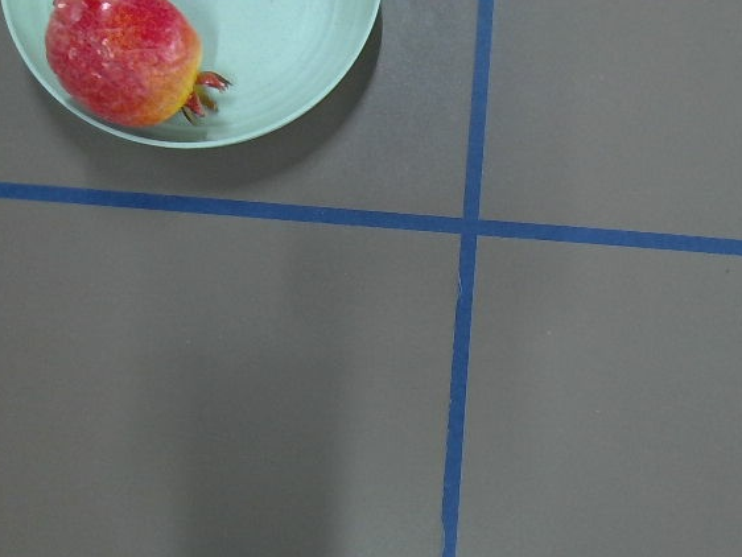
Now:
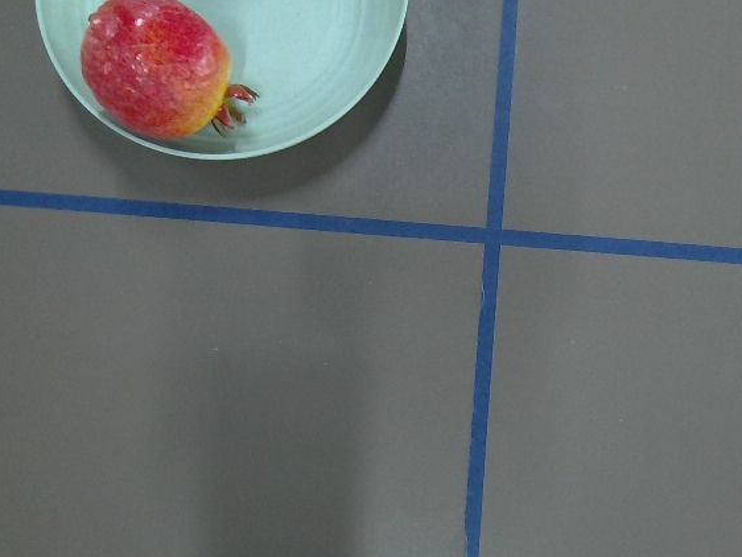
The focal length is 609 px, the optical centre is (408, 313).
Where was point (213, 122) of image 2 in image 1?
[183, 109]
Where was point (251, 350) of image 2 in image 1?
[225, 342]
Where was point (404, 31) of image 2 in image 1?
[379, 18]
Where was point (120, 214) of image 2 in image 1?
[90, 204]
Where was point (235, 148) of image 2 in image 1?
[207, 137]
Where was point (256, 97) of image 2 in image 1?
[228, 84]
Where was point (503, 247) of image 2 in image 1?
[480, 237]
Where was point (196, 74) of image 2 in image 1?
[164, 60]
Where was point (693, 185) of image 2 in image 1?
[670, 175]
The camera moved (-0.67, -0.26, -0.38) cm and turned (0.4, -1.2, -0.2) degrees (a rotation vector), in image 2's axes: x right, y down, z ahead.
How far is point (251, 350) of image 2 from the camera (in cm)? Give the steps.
Same point in image 1: (225, 342)
Lens distortion: small
Corrected for the turn = (225, 342) rotated by (-0.4, 1.2, 0.2) degrees = (239, 345)
Disparity in x = 239 − 251 = -12 px
Pixels from centre = 239 − 408 = -169 px
Depth = (focal length × move right − pixels from centre × move ahead) / disparity = (609 × (-0.67) − (-169) × (-0.38)) / (-12) = (-408.03 − 64.22) / (-12) = -472.25 / (-12) = 39.4 cm
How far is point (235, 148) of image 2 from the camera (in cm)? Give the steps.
Same point in image 1: (207, 137)
Lens distortion: small
Corrected for the turn = (207, 137) rotated by (-0.4, 1.2, 0.2) degrees = (222, 142)
Disparity in x = 222 − 235 = -13 px
Pixels from centre = 222 − 408 = -186 px
Depth = (focal length × move right − pixels from centre × move ahead) / disparity = (609 × (-0.67) − (-186) × (-0.38)) / (-13) = (-408.03 − 70.68) / (-13) = -478.71 / (-13) = 36.8 cm
